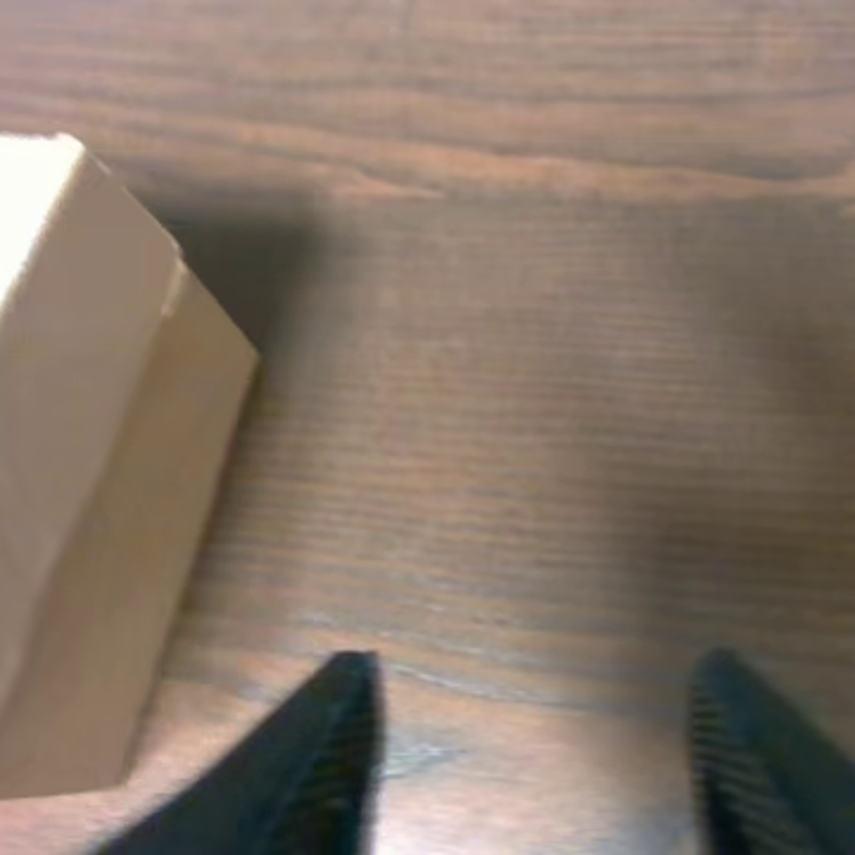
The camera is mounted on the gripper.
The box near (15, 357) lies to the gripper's left.
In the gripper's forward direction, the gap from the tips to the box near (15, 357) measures 6.7 centimetres.
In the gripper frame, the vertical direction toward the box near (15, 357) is up.
